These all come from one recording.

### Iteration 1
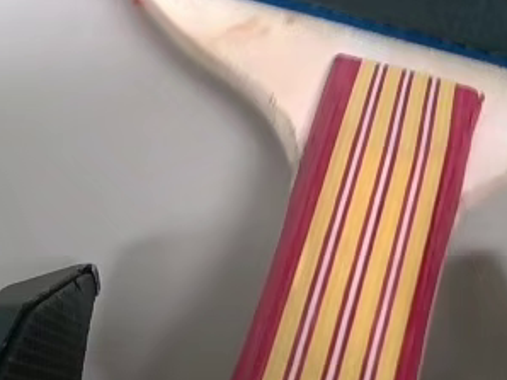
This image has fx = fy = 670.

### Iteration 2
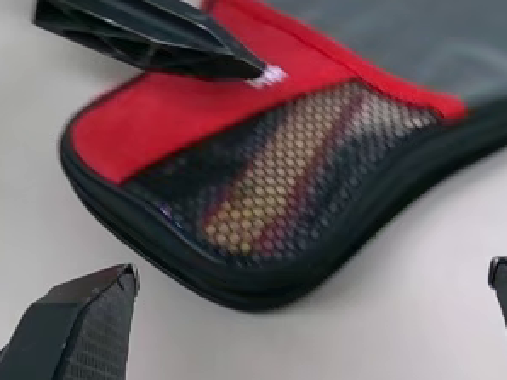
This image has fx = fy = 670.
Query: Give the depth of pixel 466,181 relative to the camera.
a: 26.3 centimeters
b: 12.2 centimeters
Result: a: 26.3 centimeters
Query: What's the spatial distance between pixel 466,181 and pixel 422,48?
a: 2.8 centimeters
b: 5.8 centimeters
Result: b: 5.8 centimeters
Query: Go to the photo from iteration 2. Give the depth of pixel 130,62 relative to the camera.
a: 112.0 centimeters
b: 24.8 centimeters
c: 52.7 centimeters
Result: b: 24.8 centimeters
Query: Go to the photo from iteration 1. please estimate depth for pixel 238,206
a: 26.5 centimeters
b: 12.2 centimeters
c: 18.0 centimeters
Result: b: 12.2 centimeters
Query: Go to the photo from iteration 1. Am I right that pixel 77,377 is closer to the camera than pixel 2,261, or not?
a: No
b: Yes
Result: b: Yes
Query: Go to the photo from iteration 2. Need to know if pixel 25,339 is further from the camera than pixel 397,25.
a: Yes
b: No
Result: b: No
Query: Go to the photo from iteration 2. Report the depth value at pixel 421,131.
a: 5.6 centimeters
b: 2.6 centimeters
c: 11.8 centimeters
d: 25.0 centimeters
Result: d: 25.0 centimeters
